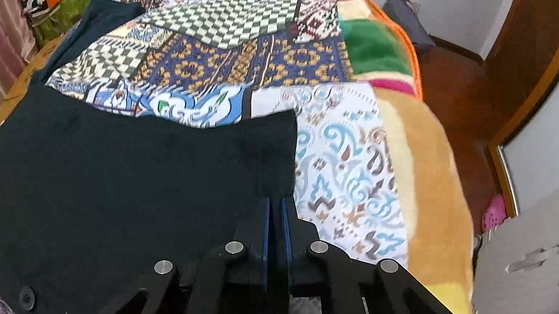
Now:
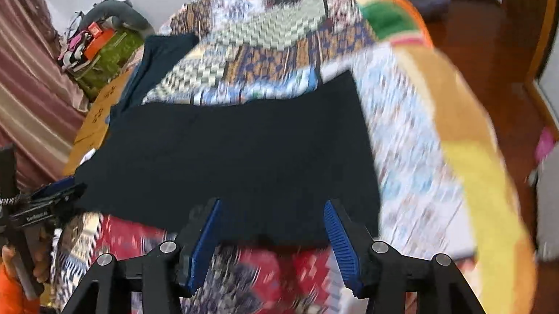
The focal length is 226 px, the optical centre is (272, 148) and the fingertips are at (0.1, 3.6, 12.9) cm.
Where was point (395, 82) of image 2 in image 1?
[367, 157]
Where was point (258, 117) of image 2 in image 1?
[146, 145]
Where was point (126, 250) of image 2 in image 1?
out of view
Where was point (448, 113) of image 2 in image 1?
[431, 234]
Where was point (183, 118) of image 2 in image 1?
[64, 118]
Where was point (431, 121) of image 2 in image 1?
[406, 246]
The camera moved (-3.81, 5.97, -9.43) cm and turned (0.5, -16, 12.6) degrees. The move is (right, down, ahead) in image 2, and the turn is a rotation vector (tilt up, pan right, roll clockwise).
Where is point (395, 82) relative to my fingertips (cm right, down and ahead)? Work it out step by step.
Same point in image 1: (367, 157)
Lens distortion: too large to triangulate
Depth ≈ 20.7 cm
Right of the camera ≈ 13.2 cm
Down from the camera ≈ -7.1 cm
From the fingertips = (right, down, depth) - fingertips = (13.2, -7.1, 20.7) - (0.1, 3.6, 12.9) = (13.1, -10.7, 7.8) cm
Between the fingers? no
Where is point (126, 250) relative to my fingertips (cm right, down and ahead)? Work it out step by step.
Same point in image 1: out of view, so can't triangulate
Depth ≈ 16.0 cm
Right of the camera ≈ -13.4 cm
Down from the camera ≈ 9.4 cm
From the fingertips = (right, down, depth) - fingertips = (-13.4, 9.4, 16.0) - (0.1, 3.6, 12.9) = (-13.5, 5.8, 3.1) cm
Between the fingers? no
